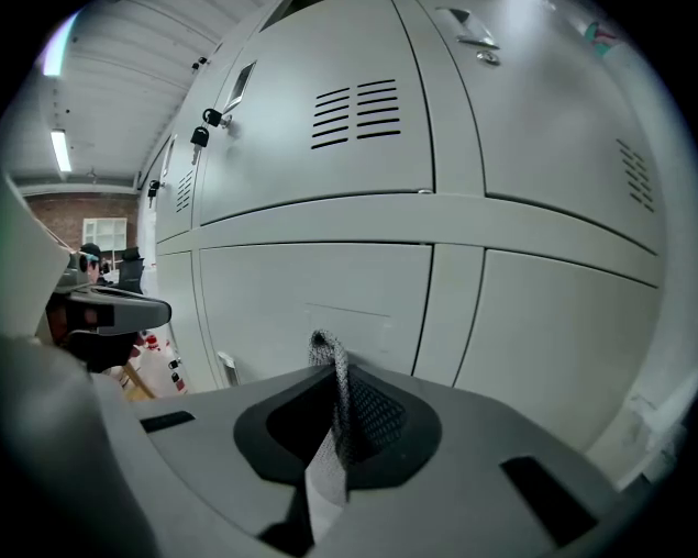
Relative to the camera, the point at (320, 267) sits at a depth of 0.121m.
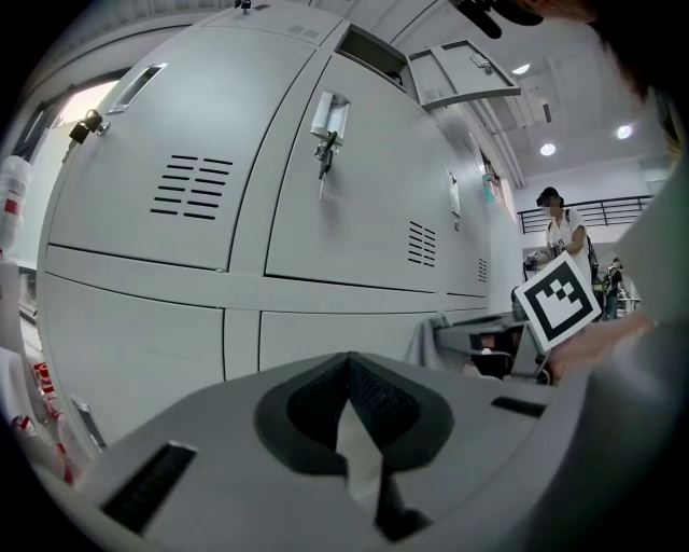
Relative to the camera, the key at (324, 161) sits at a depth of 0.131m.
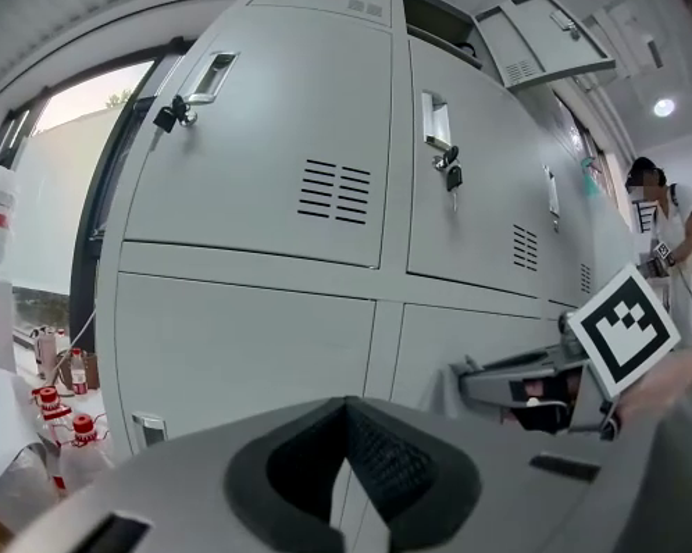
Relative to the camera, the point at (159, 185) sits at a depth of 0.162m.
